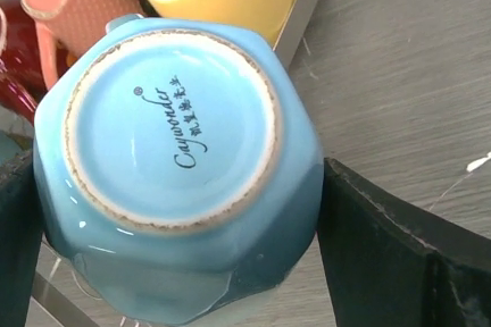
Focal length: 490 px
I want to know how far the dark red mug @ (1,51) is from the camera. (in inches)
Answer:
Roughly 14.9 in.
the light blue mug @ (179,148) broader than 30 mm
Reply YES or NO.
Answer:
YES.
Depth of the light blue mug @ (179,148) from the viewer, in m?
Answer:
Roughly 0.103 m.
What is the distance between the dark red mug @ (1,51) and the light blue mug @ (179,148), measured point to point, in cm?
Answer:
It comes to 31.5 cm.
